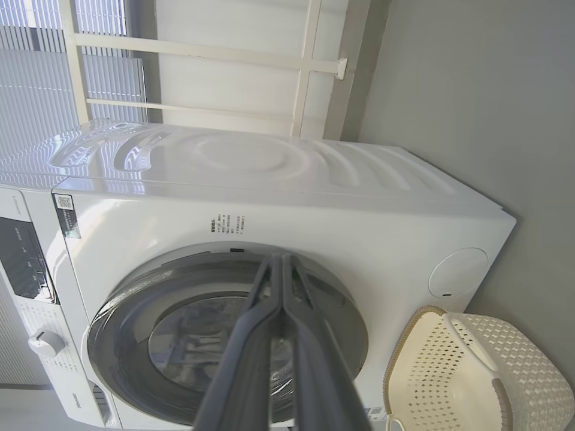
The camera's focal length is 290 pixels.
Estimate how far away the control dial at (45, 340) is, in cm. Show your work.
True span ~ 5.2 cm
Edges: (37, 330), (56, 355)
Span in pixels = sqrt((56 - 37)**2 + (355 - 330)**2) = 31 px
Depth = focal length * true span / span in pixels = 290 * 5.2 / 31 = 48.6 cm
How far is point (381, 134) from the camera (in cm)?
95.6
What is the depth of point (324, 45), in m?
1.101
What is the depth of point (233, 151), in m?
0.516
